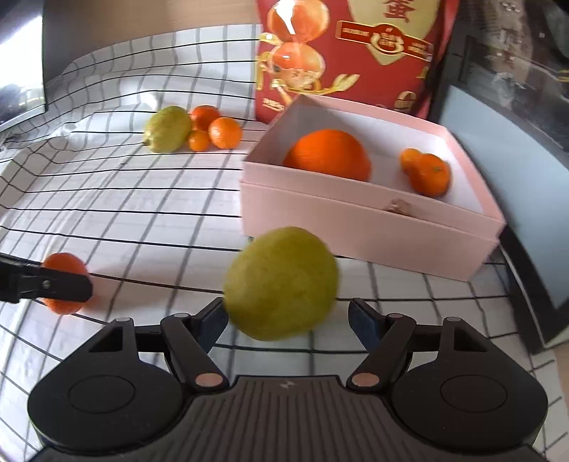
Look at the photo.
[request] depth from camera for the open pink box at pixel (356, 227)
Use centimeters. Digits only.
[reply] 18.1
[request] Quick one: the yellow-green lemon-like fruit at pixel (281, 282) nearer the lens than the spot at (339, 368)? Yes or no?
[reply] Yes
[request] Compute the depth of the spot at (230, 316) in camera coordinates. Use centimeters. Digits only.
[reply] 11.9
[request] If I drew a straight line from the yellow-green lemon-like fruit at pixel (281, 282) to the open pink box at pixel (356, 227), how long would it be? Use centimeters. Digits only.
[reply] 9.3
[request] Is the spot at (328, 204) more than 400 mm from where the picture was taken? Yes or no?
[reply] No
